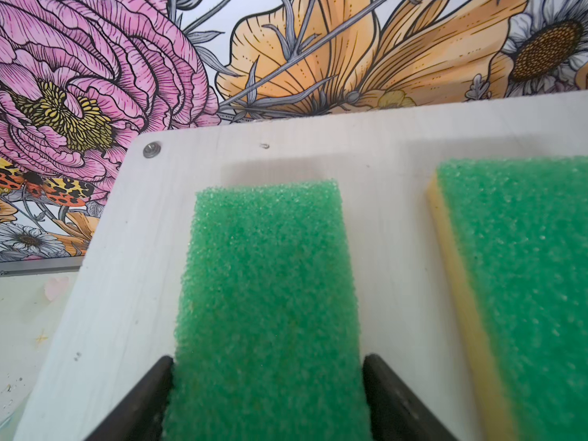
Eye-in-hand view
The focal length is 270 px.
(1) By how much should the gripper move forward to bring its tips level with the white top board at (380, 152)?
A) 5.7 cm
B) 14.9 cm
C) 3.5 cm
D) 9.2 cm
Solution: D
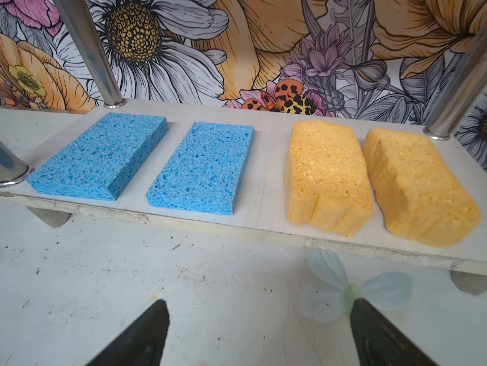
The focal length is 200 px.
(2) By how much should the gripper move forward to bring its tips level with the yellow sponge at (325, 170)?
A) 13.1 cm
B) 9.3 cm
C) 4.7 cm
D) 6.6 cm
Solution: B
